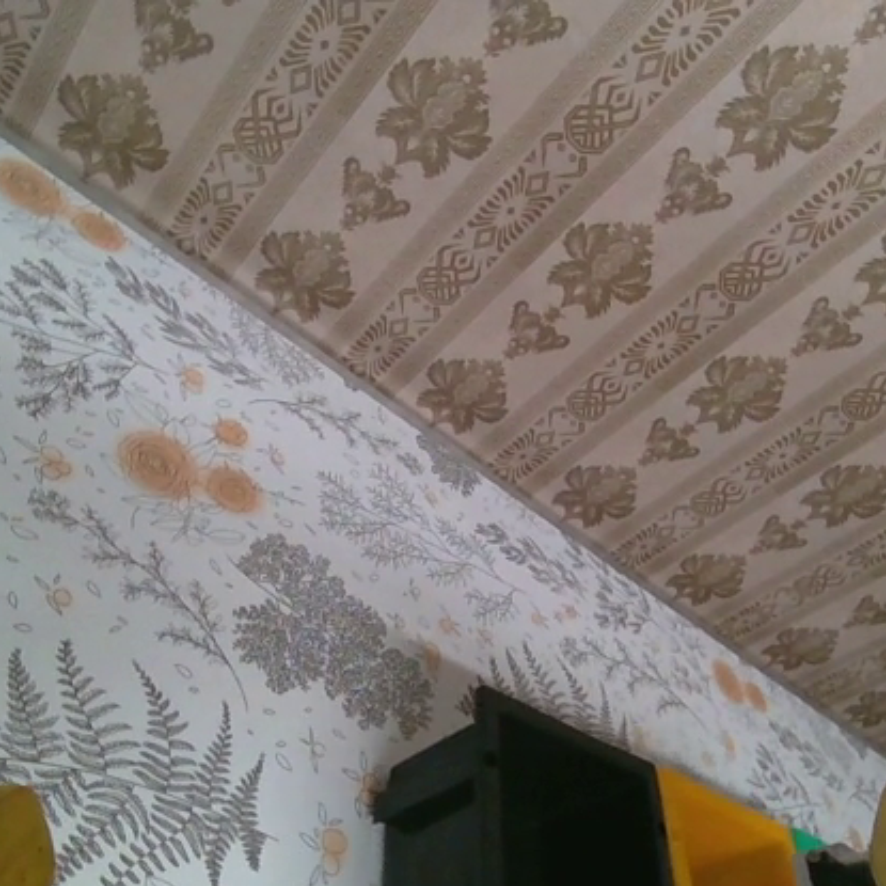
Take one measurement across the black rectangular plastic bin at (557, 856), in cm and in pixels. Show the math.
Actual span ≈ 13.0 cm
Edge pixels: (385, 856), (667, 856)
Apparent span = 667 − 385 = 282 px
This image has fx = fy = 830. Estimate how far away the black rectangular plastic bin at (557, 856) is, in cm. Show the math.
Distance from the camera = focal length × actual span / apparent span = 830 × 13.0 / 282 = 38.3 cm
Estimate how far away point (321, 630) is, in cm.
42.7
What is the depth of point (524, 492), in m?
0.671
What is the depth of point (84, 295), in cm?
44.0
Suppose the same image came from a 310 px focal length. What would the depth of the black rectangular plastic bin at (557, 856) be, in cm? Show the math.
Distance from the camera = focal length × actual span / apparent span = 310 × 13.0 / 282 = 14.3 cm
